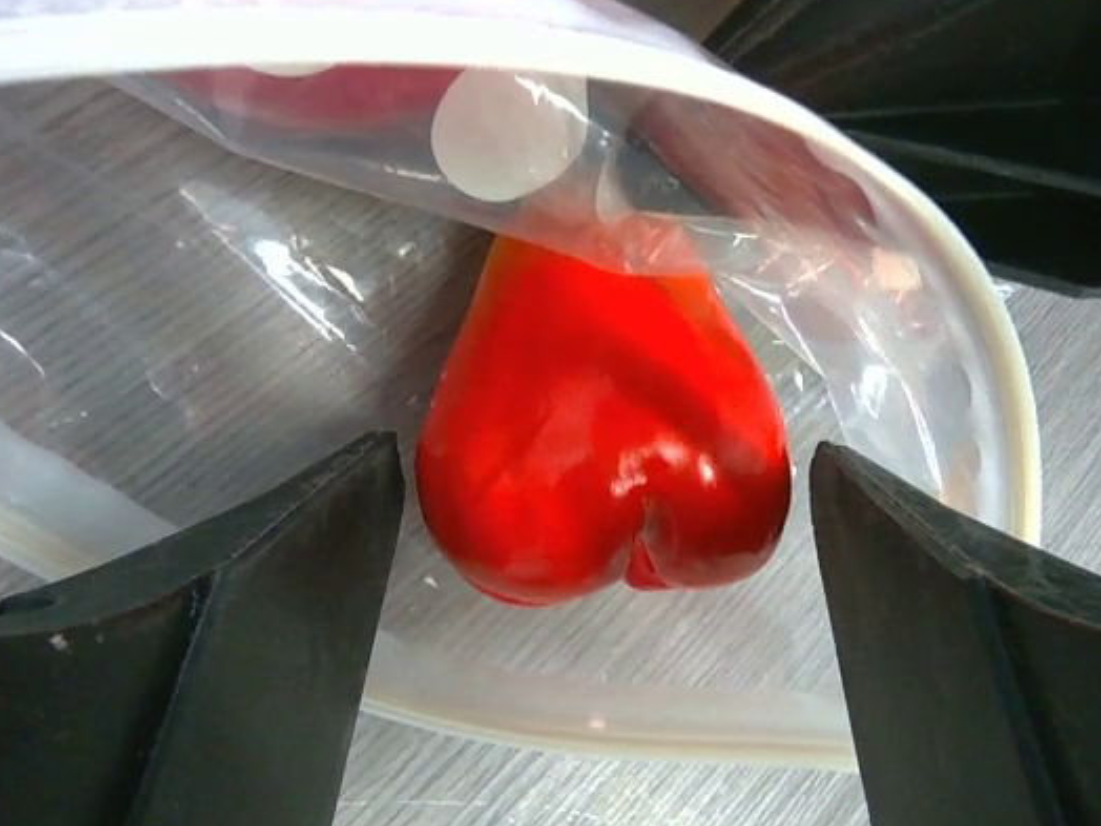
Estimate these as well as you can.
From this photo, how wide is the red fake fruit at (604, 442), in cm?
6.1

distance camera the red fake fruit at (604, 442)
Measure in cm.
13.0

